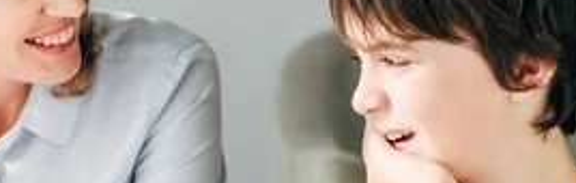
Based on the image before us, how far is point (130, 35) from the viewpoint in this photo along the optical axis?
156 cm

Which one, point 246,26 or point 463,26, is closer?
point 463,26

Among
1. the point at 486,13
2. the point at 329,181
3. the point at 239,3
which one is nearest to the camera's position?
the point at 486,13

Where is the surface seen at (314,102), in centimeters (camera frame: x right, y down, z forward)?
(3, 1, 151)

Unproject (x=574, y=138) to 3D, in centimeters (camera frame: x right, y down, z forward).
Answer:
(28, 5, 154)

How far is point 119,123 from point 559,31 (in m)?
0.48

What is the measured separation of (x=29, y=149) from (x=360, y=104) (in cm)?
43

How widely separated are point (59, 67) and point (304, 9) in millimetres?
769

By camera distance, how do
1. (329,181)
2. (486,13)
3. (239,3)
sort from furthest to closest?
(239,3) → (329,181) → (486,13)

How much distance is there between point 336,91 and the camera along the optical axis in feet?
5.03

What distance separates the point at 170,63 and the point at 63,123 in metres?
0.12

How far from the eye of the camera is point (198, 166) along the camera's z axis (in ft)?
5.02

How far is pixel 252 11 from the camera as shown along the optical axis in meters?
2.14

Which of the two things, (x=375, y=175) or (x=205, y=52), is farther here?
(x=205, y=52)

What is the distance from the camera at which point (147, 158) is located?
153cm

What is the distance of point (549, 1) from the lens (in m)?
1.21

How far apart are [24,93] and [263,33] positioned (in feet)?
2.09

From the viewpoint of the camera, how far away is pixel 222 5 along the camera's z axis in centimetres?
213

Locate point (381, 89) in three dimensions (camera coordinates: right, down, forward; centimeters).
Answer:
(7, 0, 123)

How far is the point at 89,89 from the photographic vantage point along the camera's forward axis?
154 cm

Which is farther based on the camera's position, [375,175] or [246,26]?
[246,26]

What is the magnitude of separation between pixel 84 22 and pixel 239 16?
0.59 m

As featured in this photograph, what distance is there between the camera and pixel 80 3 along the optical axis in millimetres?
1410
